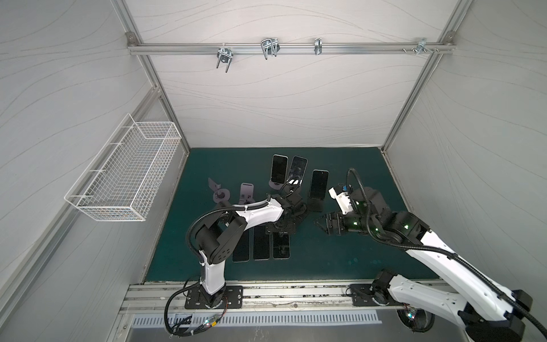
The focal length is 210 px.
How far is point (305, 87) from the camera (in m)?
0.98
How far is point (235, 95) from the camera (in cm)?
100.3
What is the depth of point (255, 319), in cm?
71.5
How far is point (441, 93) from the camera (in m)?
0.86
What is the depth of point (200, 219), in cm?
46.8
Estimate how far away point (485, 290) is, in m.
0.41
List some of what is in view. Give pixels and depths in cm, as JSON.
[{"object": "purple phone on front stand", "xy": [261, 241], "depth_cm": 87.0}, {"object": "small metal bracket", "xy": [318, 47], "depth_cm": 80.3}, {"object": "teal phone on black stand", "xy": [320, 179], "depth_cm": 92.2}, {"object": "white wire basket", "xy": [120, 183], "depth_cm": 68.9}, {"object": "aluminium top cross bar", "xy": [133, 48], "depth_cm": 78.2}, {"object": "white slotted cable duct", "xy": [151, 322], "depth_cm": 70.5}]
